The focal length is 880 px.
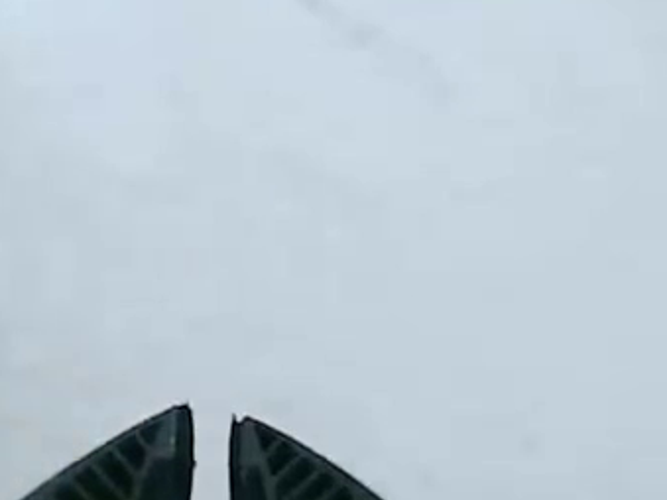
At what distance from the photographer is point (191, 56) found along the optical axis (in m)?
0.380

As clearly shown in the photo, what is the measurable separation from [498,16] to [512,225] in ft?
0.461

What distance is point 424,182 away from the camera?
32.4 cm

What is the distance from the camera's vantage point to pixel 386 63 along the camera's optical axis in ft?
1.249

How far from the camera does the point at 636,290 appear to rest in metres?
0.289

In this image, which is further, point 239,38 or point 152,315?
point 239,38

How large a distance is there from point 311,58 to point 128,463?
286 mm

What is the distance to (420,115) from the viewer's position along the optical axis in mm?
354

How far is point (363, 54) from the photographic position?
38.5 centimetres

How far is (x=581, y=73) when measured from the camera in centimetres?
37.9

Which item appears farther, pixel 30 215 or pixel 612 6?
pixel 612 6

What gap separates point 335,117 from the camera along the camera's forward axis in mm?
351

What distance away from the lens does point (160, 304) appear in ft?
0.898

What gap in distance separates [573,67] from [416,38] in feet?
0.218

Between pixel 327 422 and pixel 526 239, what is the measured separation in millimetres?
102

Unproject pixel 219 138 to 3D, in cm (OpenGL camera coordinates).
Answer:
(-4.3, 4.2, -33.8)

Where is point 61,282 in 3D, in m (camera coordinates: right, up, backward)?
(-0.087, -0.010, -0.279)

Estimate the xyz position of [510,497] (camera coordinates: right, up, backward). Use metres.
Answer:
(0.046, -0.064, -0.233)

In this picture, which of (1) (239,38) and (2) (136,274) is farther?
(1) (239,38)

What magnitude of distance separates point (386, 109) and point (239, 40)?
0.080 m

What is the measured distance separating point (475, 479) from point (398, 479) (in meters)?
0.020

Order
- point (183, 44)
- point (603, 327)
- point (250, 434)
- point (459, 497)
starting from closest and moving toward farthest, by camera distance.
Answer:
point (250, 434) < point (459, 497) < point (603, 327) < point (183, 44)

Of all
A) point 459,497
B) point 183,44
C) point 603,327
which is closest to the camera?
point 459,497
